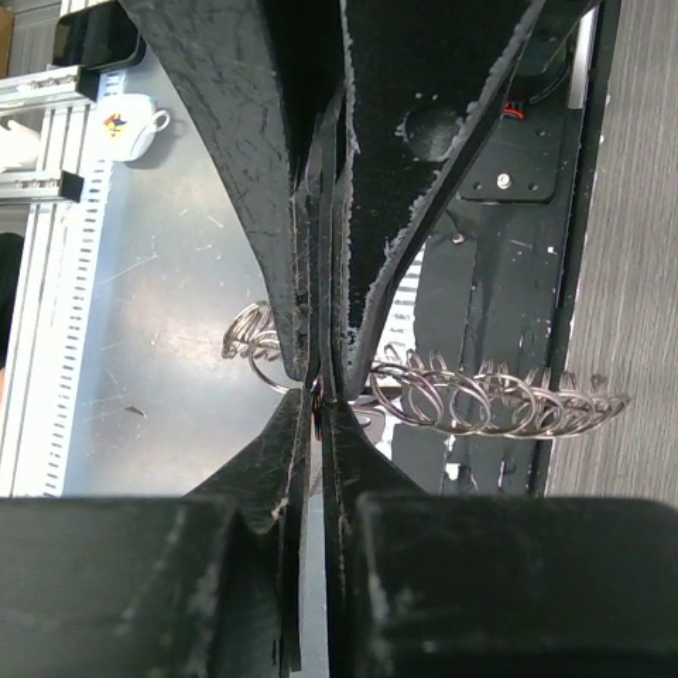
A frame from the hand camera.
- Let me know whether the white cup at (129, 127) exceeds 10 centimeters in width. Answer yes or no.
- no
